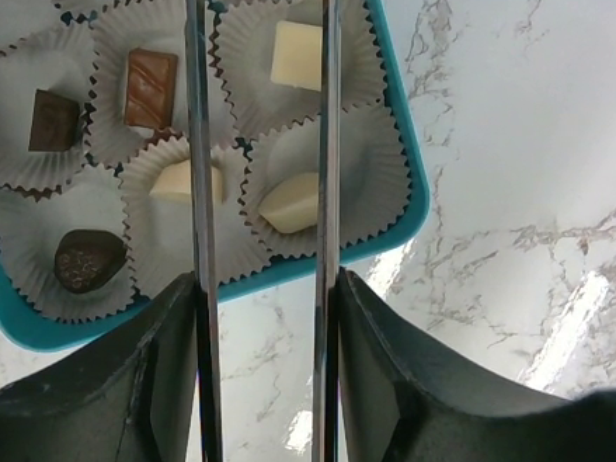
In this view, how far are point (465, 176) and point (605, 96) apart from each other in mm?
78

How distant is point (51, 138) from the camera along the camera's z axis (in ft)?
0.754

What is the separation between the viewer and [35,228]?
0.826 ft

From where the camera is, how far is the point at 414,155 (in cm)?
22.3

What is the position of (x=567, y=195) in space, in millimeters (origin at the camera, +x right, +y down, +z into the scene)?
(131, -18, 286)

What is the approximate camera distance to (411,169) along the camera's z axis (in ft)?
0.783

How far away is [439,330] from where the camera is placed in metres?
0.297

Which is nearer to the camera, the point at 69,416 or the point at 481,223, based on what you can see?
the point at 69,416

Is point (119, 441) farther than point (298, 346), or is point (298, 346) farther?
point (298, 346)

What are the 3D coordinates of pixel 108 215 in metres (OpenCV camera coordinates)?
(-0.097, -0.008, 0.263)

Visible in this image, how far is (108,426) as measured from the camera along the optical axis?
2.57 inches

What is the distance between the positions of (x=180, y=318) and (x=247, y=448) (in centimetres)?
21.6

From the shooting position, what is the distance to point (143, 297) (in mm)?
255

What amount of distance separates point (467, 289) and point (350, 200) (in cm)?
8.1

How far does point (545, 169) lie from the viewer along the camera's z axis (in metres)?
0.282

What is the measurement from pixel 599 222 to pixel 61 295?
0.891 ft

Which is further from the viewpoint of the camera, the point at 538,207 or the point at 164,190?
the point at 538,207

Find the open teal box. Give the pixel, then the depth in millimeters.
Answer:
(25, 327), 228 millimeters
